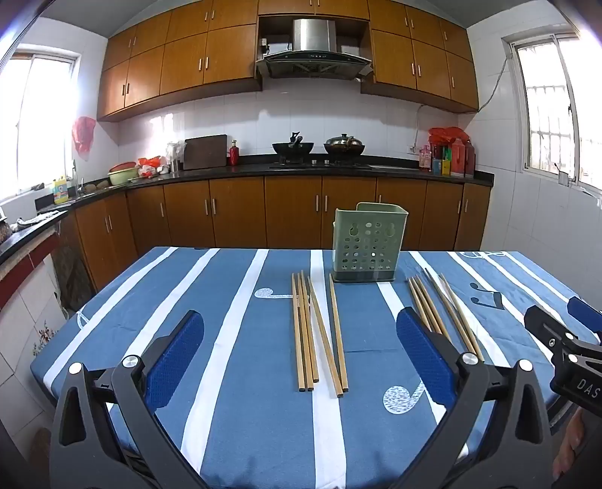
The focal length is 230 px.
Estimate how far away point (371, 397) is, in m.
0.207
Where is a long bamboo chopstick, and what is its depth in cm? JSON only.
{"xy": [295, 302], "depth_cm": 37.3}
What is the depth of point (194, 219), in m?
1.534
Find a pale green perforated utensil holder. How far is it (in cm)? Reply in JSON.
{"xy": [368, 233], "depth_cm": 40.1}
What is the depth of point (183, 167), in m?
1.868
